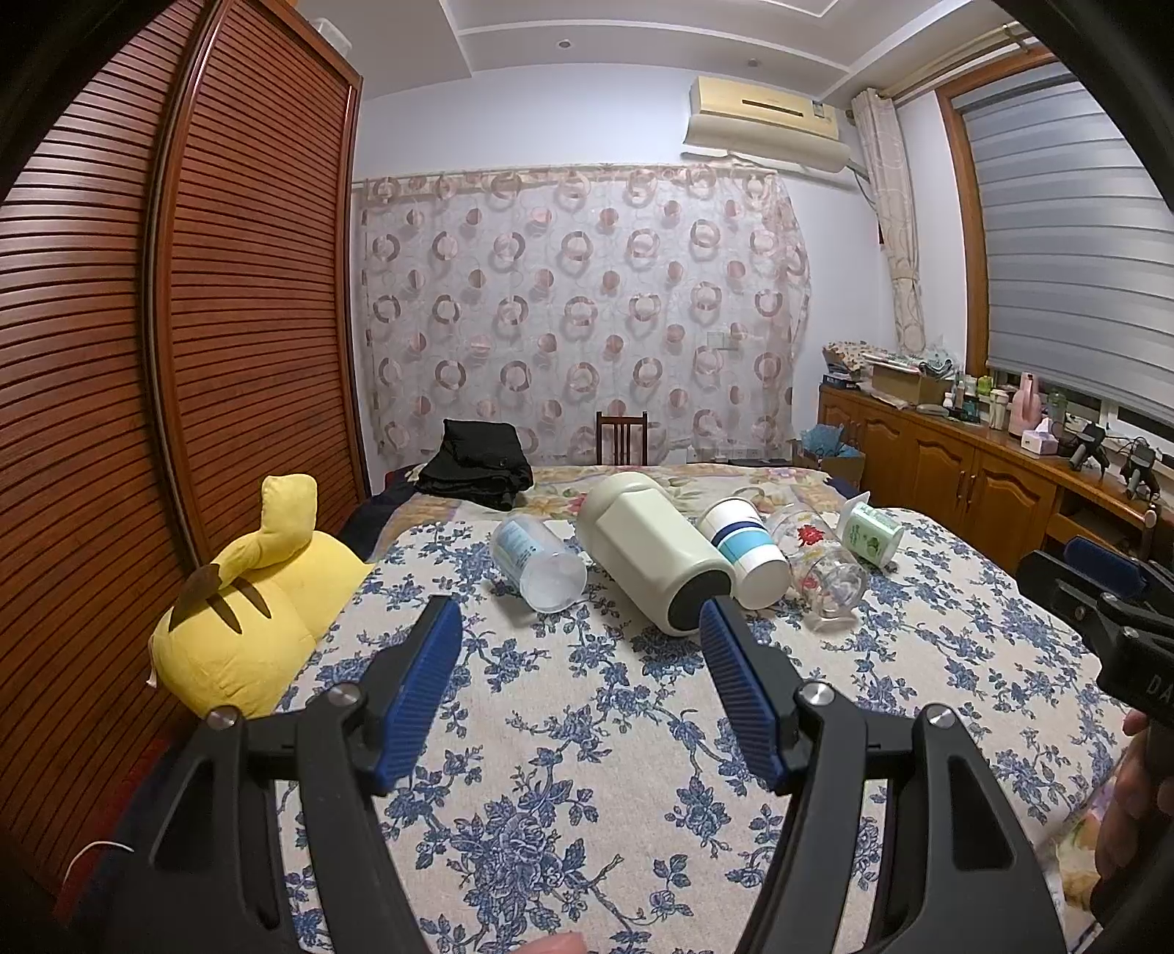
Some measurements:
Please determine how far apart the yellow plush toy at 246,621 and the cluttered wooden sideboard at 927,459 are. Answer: 196.8 centimetres
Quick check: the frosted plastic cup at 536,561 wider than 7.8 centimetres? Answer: no
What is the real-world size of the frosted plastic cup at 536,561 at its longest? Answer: 9.1 centimetres
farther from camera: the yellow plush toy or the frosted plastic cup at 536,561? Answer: the yellow plush toy
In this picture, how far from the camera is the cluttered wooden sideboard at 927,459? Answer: 134.2 centimetres
